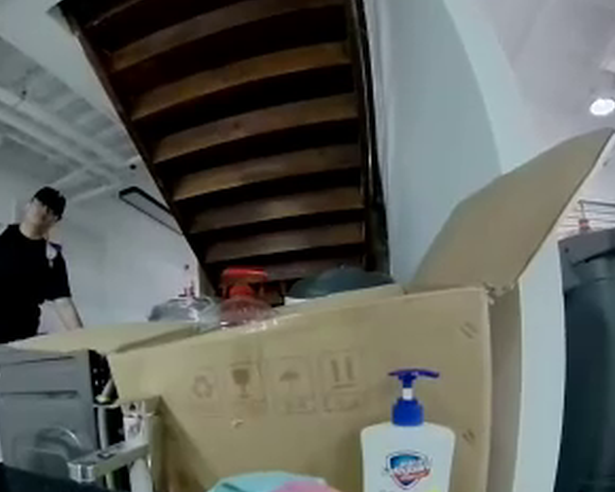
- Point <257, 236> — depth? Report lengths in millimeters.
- 2296 mm
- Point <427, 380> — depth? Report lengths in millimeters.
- 310 mm
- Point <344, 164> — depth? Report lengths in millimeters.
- 1858 mm
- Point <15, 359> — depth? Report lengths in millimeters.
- 680 mm
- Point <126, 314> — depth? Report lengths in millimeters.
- 2725 mm
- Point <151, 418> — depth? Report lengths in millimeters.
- 339 mm
